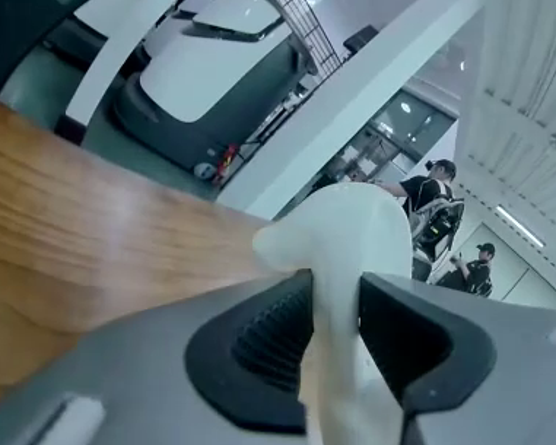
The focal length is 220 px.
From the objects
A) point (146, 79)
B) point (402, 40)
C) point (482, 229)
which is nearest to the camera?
point (402, 40)

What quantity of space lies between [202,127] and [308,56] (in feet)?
2.43

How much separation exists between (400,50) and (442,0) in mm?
519

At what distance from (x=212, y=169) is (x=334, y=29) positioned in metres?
7.61

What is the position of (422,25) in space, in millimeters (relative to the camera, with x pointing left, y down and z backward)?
(-720, -1017, -683)

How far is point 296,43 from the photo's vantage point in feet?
3.16

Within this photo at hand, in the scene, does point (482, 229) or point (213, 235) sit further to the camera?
point (482, 229)

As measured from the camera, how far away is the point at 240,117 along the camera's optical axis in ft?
3.90

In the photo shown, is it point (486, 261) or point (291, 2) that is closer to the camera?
point (486, 261)

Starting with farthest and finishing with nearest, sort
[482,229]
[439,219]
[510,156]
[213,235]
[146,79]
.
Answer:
[482,229] > [510,156] > [439,219] > [146,79] > [213,235]

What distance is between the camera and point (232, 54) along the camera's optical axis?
0.92 m

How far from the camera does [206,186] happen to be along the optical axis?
137.3 cm

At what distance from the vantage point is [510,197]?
102.30 inches

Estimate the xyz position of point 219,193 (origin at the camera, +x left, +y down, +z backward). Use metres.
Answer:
(0.373, -0.176, -1.420)

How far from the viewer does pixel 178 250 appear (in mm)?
299

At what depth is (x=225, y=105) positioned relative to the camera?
109.8 cm

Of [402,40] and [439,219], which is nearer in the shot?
[402,40]

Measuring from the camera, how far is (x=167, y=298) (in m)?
0.24

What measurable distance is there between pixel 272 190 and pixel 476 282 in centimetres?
306.4

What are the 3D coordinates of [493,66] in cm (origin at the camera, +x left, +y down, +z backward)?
(-215.9, -150.7, -116.3)

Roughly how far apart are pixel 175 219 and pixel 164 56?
109.4 cm

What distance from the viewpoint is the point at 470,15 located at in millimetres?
634

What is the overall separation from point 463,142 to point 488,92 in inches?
43.65
